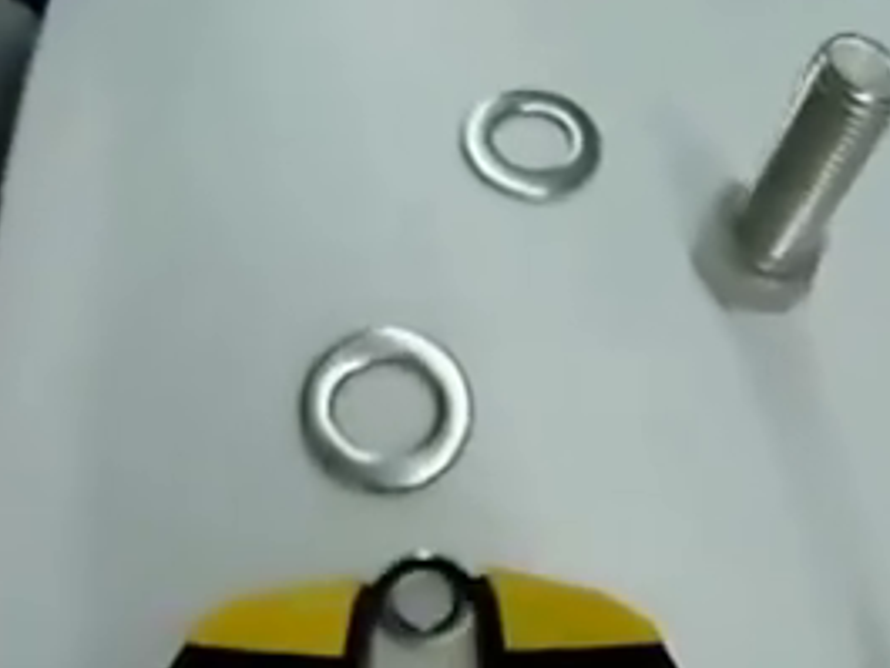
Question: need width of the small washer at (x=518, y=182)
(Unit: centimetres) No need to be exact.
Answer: 4

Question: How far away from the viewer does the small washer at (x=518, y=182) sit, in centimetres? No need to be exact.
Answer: 18

